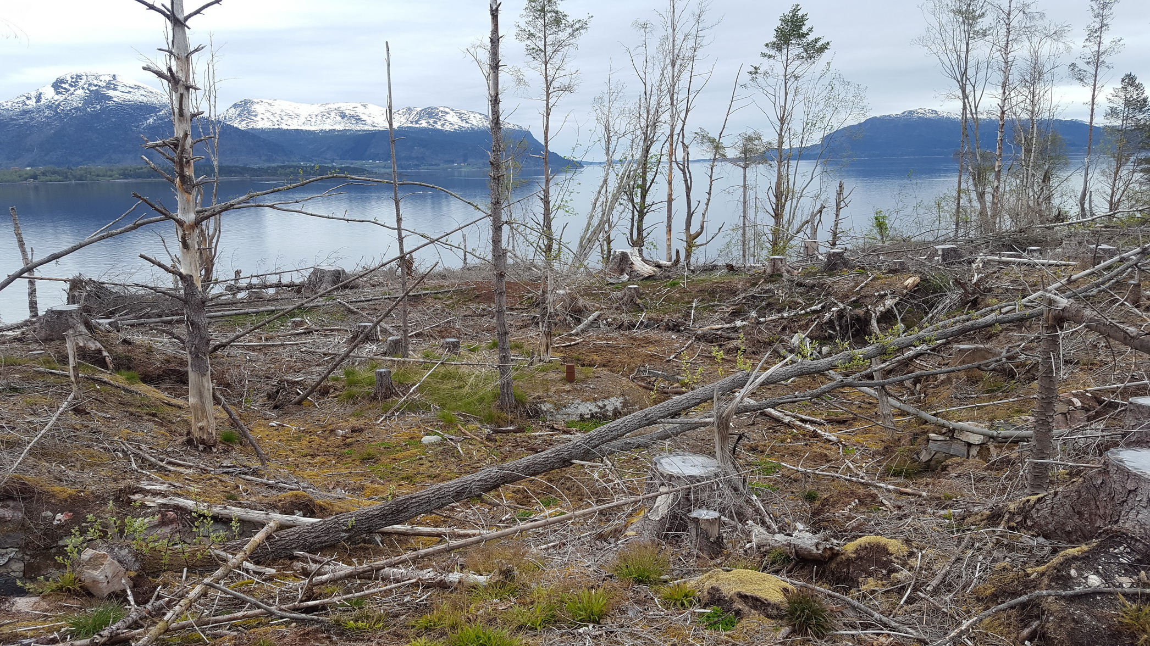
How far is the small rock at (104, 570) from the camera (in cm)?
340.0
